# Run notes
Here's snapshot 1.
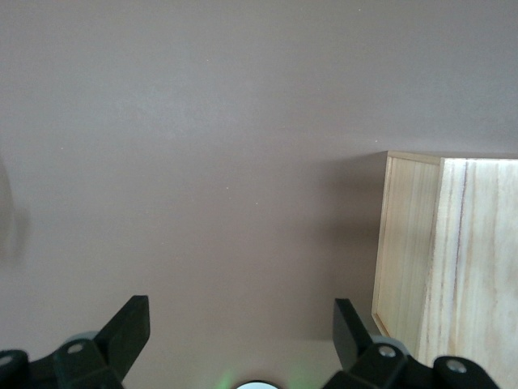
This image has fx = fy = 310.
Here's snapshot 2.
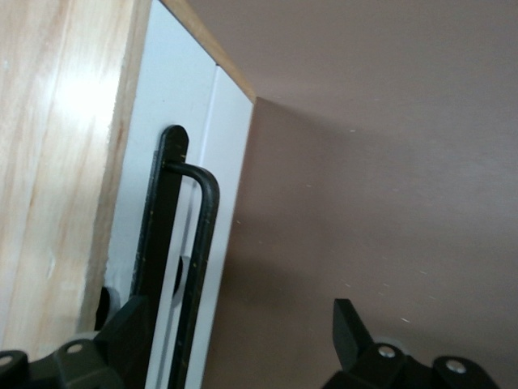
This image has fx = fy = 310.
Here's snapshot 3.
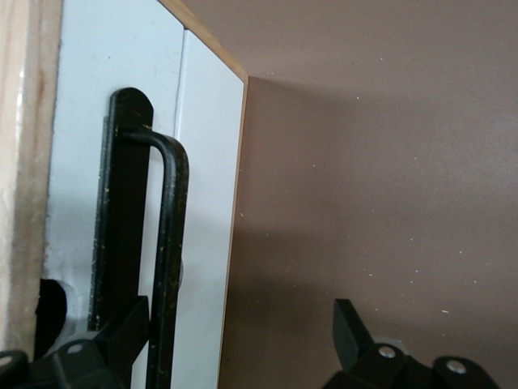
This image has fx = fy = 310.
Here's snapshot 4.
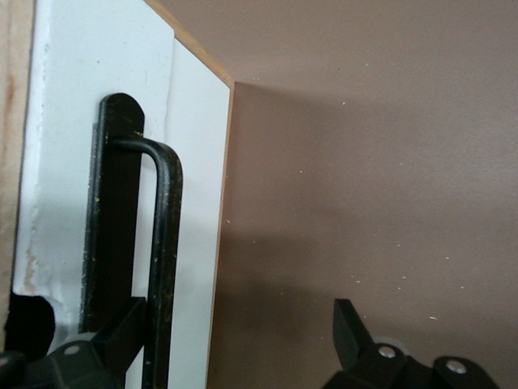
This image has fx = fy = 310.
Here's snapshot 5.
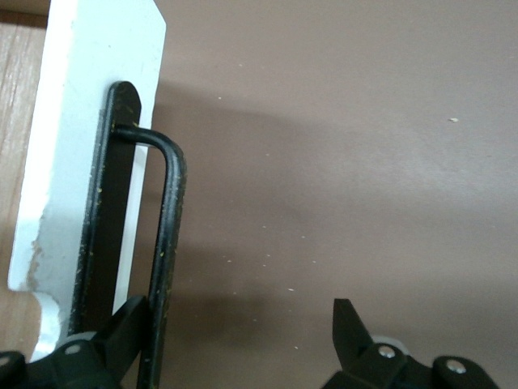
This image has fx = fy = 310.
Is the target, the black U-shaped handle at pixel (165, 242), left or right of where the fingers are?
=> The lateral correction needed for the black U-shaped handle at pixel (165, 242) is to the left.
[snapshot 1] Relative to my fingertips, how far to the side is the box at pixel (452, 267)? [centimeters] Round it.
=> The side offset from the fingertips to the box at pixel (452, 267) works out to 27cm to the right.
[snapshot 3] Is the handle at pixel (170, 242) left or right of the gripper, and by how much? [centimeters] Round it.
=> Lining my fingers up with the handle at pixel (170, 242) takes a sideways move of 3cm to the left.
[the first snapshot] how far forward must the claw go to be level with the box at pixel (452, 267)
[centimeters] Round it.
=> Along the gripper's pointing direction, the box at pixel (452, 267) lies ahead of the fingertips by 25cm.
